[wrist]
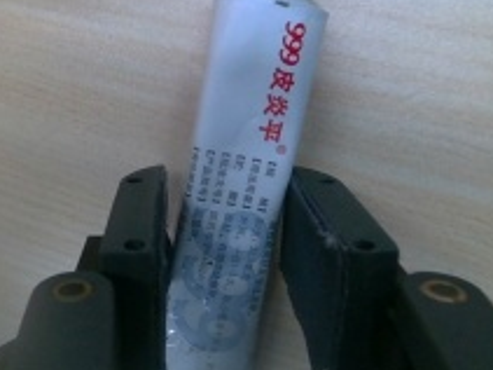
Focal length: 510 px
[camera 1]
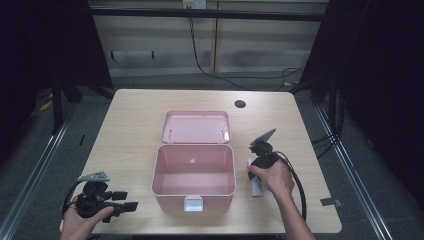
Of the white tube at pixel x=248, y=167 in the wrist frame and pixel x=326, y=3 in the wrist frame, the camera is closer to the white tube at pixel x=248, y=167 in the wrist frame.
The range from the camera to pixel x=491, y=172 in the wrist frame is 11 cm.
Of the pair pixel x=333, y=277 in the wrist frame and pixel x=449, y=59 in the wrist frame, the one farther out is pixel x=449, y=59 in the wrist frame.
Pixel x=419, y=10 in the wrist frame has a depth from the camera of 11 cm.
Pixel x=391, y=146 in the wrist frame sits 11 cm from the camera.
